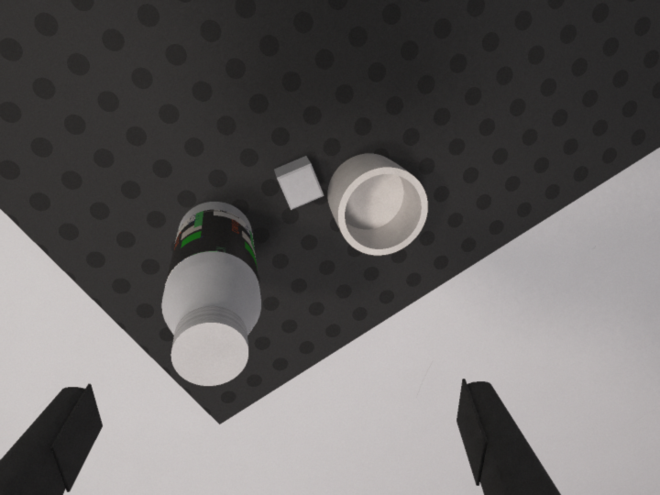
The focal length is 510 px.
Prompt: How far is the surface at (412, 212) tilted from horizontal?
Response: 89°.

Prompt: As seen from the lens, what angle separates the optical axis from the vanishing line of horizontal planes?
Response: 64°.

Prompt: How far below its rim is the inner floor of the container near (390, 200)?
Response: 3.0cm.

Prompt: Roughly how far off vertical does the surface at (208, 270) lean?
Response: 21°.

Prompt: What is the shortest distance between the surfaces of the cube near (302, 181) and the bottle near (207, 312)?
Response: 2.7cm.

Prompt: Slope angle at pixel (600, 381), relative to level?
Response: 0°.

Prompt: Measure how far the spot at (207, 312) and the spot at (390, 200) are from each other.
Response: 15.5cm.

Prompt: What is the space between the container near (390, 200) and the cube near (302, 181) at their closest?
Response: 0.5cm.

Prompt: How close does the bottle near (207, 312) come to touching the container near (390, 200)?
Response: 5.0cm.

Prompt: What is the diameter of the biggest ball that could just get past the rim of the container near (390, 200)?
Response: 4.5cm.

